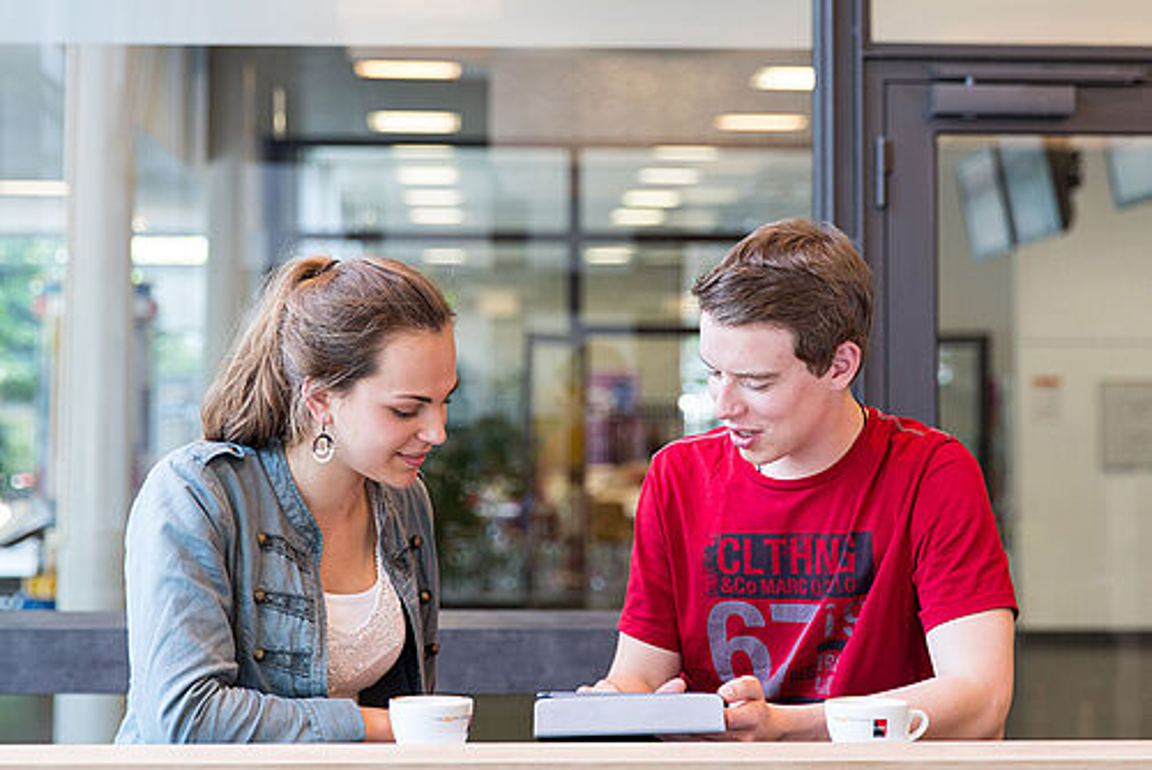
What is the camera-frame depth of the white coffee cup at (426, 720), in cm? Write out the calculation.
Edge pixels: (389, 720), (472, 720)
Real size across the view ~ 7.9 cm
Apparent size = 472 - 389 = 83 px
Focal length ~ 1480 px
Distance from the camera = focal length * real size / apparent size = 1480 * 7.9 / 83 = 140.9 cm
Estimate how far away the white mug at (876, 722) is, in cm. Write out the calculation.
Edge pixels: (825, 721), (928, 718)
Real size across the view ~ 9.8 cm
Apparent size = sqrt((928 - 825)**2 + (721 - 718)**2) = 103 px
Distance from the camera = focal length * real size / apparent size = 1480 * 9.8 / 103 = 140.8 cm
